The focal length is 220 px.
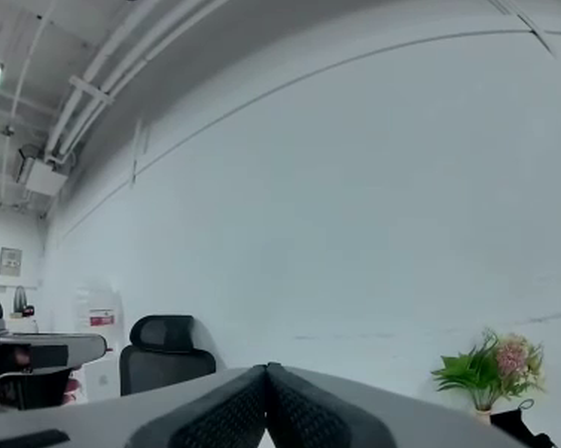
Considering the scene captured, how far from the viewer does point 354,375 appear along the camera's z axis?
56.7 centimetres

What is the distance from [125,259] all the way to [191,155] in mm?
803

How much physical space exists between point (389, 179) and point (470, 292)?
0.408 meters

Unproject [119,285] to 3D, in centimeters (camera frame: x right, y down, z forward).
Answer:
(-107.2, 38.3, 125.5)

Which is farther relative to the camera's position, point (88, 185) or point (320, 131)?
point (88, 185)

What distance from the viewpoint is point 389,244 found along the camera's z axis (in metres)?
0.631

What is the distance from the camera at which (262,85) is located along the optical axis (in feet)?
3.494

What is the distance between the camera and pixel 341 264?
2.232ft

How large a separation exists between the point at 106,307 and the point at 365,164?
161.3 cm

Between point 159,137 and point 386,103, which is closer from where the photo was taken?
point 386,103

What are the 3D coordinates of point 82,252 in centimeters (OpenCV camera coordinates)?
(-194.7, 22.3, 175.3)

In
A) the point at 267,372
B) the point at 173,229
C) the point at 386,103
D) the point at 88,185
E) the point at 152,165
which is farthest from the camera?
the point at 88,185

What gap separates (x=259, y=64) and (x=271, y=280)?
3.750ft

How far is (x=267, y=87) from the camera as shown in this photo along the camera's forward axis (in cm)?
104.7

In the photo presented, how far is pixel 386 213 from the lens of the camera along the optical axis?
658 millimetres

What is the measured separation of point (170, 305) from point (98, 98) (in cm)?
165.1

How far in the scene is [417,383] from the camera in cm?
48.3

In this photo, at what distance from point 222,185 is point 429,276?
87.5 centimetres

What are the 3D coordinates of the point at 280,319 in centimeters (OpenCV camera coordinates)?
(0.2, 32.5, 72.2)

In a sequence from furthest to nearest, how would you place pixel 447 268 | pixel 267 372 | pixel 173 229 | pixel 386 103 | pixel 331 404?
1. pixel 173 229
2. pixel 386 103
3. pixel 447 268
4. pixel 267 372
5. pixel 331 404

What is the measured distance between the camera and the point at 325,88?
34.81 inches

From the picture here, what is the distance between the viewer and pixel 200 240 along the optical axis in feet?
3.235
